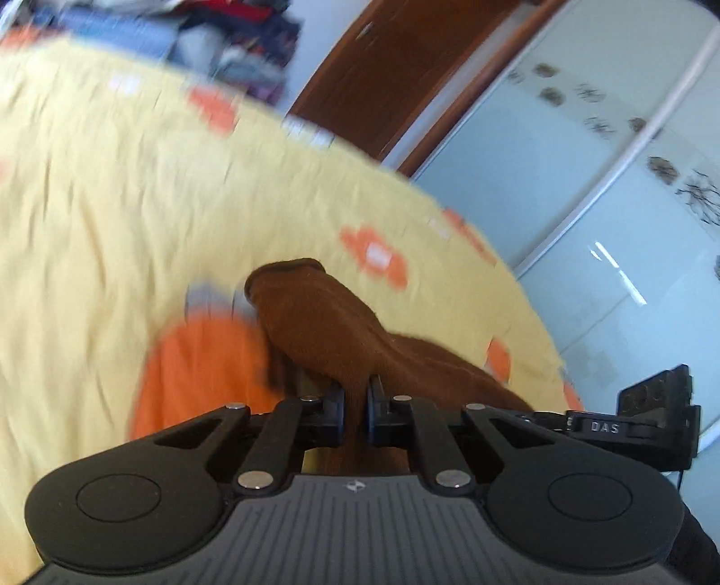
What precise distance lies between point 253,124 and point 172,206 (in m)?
0.278

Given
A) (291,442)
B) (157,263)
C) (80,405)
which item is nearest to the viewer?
(291,442)

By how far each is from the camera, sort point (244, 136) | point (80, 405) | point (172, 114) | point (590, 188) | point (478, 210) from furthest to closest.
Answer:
point (478, 210) → point (590, 188) → point (244, 136) → point (172, 114) → point (80, 405)

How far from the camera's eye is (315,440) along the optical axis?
3.71 inches

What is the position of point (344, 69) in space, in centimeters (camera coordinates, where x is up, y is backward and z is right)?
(162.0, -195.6, -7.4)

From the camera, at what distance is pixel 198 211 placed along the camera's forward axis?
23.9cm

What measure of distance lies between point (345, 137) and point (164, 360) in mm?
2585

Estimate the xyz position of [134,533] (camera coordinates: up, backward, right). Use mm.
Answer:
(-40, -37, -38)

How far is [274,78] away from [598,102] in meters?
1.676

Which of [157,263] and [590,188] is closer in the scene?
[157,263]

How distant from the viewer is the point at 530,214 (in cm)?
100.3

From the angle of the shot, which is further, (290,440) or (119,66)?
(119,66)

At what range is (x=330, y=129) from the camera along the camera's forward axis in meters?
2.291

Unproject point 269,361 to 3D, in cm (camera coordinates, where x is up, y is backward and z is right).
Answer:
(-3.3, -17.7, -4.6)

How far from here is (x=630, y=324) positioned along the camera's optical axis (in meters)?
0.667

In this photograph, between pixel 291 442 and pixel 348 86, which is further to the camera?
pixel 348 86

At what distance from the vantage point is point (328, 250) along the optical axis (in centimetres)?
31.7

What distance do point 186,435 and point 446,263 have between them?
0.464 meters

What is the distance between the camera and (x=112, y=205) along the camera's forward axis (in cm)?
18.6

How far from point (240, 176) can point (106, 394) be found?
25.7 cm

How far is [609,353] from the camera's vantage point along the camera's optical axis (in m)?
0.704

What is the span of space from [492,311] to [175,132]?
0.485 m

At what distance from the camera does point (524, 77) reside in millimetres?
1071
